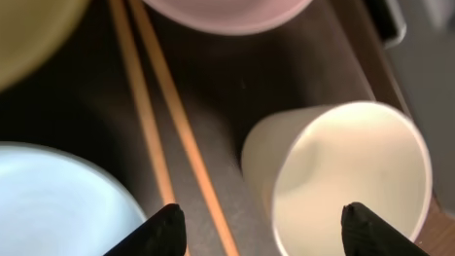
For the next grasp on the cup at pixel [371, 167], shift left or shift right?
right
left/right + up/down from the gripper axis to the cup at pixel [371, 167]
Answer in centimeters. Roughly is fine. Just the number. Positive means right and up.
6, -3
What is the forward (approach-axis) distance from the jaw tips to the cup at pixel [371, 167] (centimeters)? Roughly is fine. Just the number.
7
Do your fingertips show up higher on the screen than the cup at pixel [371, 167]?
no
